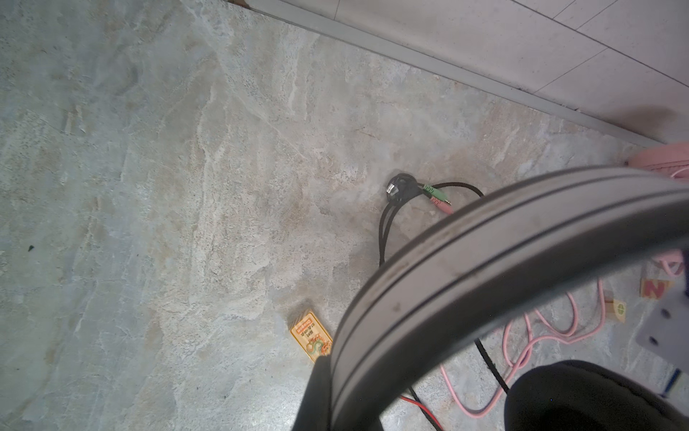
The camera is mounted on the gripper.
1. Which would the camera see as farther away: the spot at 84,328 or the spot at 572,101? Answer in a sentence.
That's the spot at 572,101.
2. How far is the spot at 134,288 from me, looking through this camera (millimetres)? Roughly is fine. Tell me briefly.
Roughly 220 millimetres from the viewpoint.
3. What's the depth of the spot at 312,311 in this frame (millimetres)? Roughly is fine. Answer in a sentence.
I'd estimate 247 millimetres.
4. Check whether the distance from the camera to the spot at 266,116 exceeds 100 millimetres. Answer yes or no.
yes
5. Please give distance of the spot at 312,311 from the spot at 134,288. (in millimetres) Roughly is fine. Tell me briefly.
Straight line: 164 millimetres.
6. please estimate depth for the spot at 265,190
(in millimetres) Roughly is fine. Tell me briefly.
Maybe 253 millimetres.
